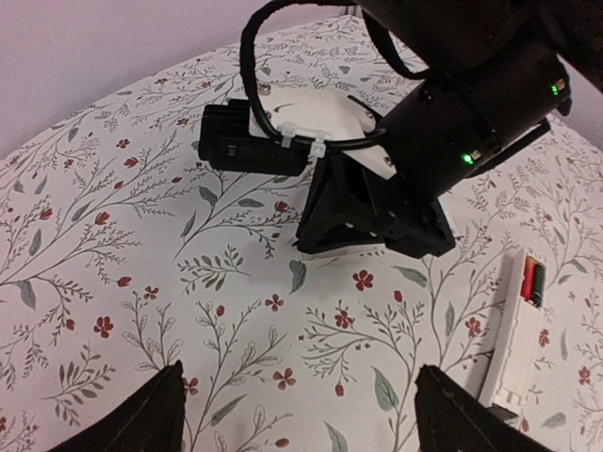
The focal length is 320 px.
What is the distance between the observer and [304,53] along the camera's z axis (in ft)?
1.57

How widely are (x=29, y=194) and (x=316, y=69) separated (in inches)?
16.35

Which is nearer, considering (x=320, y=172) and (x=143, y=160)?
(x=320, y=172)

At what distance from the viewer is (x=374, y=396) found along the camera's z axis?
0.18m

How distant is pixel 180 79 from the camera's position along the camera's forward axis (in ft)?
1.34

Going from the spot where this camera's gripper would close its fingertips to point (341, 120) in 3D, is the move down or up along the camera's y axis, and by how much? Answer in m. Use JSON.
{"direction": "up", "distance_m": 0.102}

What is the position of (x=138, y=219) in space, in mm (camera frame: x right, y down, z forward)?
(-141, -2, 257)

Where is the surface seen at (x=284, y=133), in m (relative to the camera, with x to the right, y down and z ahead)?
(-0.007, -0.038, 0.135)

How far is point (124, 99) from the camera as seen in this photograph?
0.38 metres

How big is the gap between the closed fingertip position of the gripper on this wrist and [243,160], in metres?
0.10

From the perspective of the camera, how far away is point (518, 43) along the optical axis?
0.10m

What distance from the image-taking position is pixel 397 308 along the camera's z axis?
0.22m

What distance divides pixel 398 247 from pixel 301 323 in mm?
85

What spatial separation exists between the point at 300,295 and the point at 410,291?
84mm

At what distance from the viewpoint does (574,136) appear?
16.59 inches

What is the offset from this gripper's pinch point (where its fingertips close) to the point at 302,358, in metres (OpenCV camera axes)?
(0.002, 0.037, 0.104)

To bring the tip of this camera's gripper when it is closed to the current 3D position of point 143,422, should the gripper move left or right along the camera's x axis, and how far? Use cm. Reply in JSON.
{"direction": "left", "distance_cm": 4.0}

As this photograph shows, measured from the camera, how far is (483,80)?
0.395 ft

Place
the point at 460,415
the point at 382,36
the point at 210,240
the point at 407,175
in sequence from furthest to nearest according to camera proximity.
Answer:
the point at 210,240
the point at 407,175
the point at 382,36
the point at 460,415

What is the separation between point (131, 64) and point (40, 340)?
40.0 centimetres

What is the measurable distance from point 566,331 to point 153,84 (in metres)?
0.57

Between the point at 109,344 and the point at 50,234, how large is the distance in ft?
0.44

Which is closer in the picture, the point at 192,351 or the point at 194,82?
the point at 192,351

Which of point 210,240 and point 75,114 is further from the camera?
point 75,114

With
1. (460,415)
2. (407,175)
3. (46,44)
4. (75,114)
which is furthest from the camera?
(75,114)

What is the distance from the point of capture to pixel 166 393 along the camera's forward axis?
79 millimetres

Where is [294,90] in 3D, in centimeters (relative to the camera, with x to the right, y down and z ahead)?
(-0.3, -6.7, 15.4)
